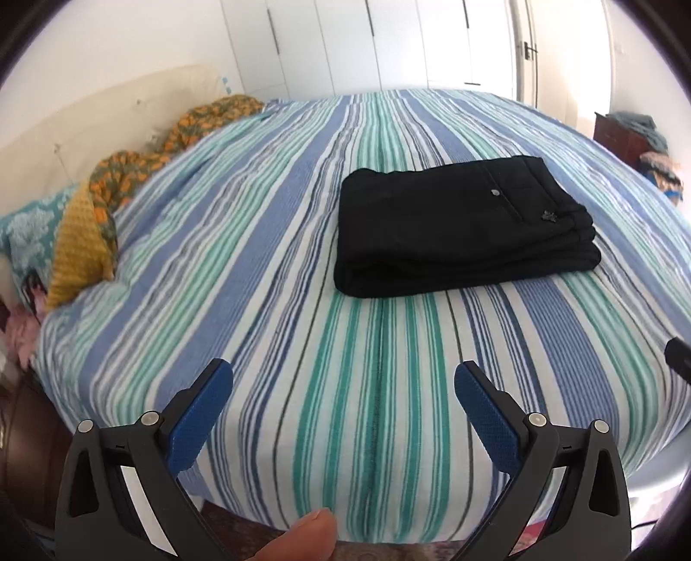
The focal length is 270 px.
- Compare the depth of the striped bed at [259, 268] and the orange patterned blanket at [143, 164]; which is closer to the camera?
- The striped bed is closer.
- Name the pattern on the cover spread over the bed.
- Stripes
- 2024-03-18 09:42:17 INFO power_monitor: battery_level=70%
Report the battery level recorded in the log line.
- The recorded battery level is 70%.
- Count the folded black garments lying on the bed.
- There is one folded black garment on the bed.
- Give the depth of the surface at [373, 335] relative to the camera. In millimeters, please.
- Around 213 mm.
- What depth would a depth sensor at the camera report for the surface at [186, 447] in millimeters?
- The depth is 61 mm.
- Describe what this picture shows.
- A gripper with two blue-padded fingers is in front of a bed with a striped blue, green and white cover, on which a folded black garment lies, with white cabinets in the background.
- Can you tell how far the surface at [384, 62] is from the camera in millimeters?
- I'd estimate 1593 mm.
